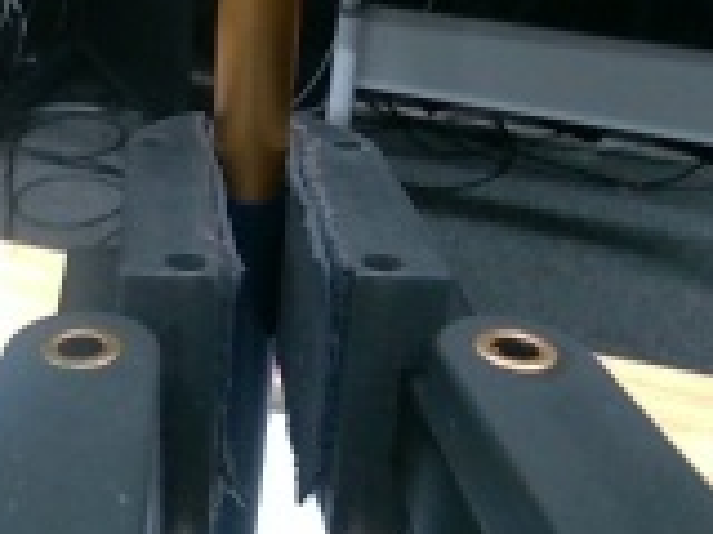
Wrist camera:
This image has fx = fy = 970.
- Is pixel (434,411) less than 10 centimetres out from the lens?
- yes
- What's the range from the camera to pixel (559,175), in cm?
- 204.8 centimetres
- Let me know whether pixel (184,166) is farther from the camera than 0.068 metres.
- yes
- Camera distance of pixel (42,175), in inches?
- 71.9 inches
